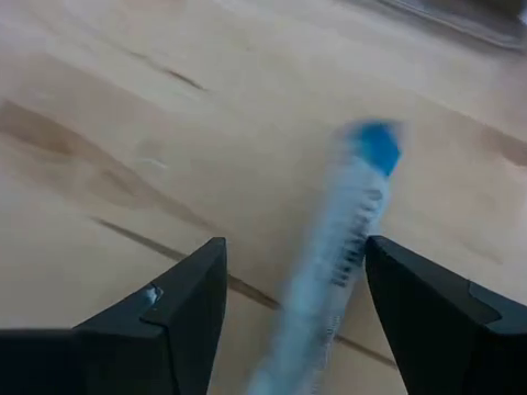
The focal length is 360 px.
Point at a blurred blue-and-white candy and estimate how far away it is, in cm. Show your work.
Pixel: (346, 236)
Opposite edges: (300, 250), (361, 273)
Apparent size = √((361 − 300)² + (273 − 250)²) = 65 px
Real size ≈ 2.0 cm
Distance = focal length × real size ÷ apparent size = 360 × 2.0 ÷ 65 = 11.1 cm
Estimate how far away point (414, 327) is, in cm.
8.0
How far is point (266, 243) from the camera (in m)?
0.118
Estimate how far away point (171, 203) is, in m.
0.121
